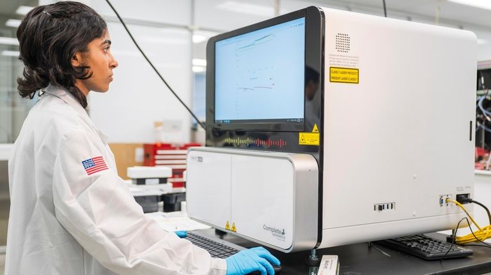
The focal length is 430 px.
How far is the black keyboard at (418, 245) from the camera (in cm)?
108.4
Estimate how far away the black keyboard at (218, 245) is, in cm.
110.7
